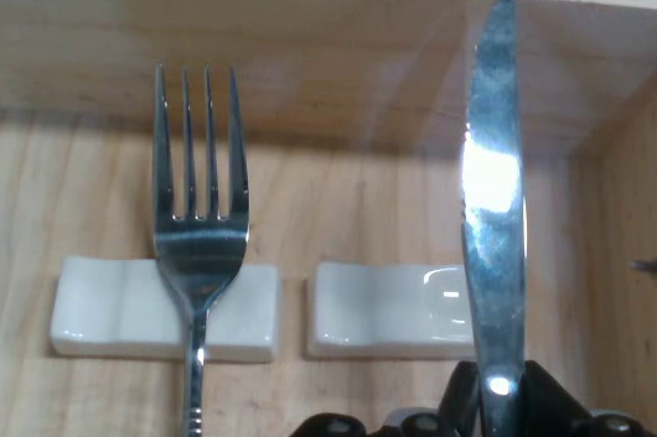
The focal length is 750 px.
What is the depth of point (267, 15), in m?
0.24
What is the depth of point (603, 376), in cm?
28.0
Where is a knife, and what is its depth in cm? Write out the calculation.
Pixel: (493, 242)
Edges: (464, 247), (524, 247)
Size in pixels = 524 − 464 = 60 px
Real size ≈ 1.4 cm
Depth = focal length × real size / size in pixels = 750 × 1.4 / 60 = 17.5 cm
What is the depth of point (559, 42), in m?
0.25
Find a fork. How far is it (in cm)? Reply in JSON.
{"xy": [200, 249], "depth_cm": 25.7}
